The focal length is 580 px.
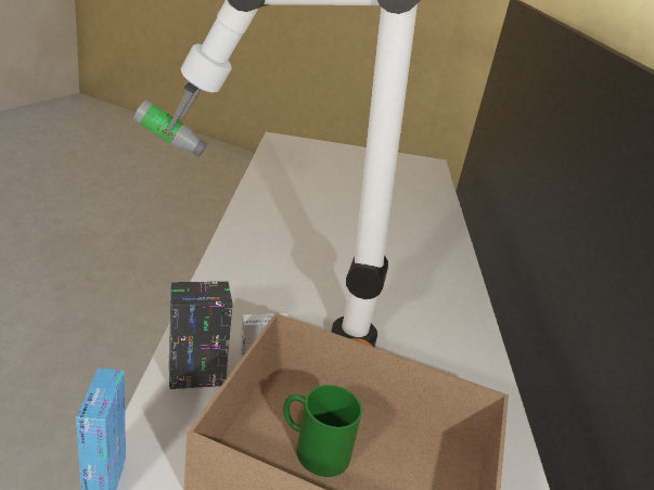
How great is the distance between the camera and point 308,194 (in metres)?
1.739

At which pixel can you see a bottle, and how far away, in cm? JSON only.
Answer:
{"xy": [162, 125], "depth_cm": 101.8}

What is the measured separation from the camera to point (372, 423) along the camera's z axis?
999 mm

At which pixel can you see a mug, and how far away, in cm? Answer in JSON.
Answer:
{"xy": [323, 440], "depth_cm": 85.4}

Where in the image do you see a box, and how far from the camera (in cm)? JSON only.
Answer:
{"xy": [199, 334], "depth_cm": 94.2}

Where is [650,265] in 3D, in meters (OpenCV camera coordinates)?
(0.475, 0.028, 0.892)

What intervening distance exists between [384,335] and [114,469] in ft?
1.983

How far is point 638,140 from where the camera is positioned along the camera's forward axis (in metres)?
0.976

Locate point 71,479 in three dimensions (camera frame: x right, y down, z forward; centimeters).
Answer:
(-69.4, 63.6, 155.1)

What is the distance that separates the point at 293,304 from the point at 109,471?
57.3cm

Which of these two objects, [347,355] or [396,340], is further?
[396,340]

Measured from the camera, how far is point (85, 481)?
0.748 meters

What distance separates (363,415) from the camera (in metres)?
1.010

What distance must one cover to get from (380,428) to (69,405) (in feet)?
3.884

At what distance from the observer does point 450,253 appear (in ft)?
5.114

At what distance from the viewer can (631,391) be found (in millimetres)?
893

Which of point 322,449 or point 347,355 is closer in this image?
point 322,449

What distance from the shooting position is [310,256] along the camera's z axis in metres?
1.435

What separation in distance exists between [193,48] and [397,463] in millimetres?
755
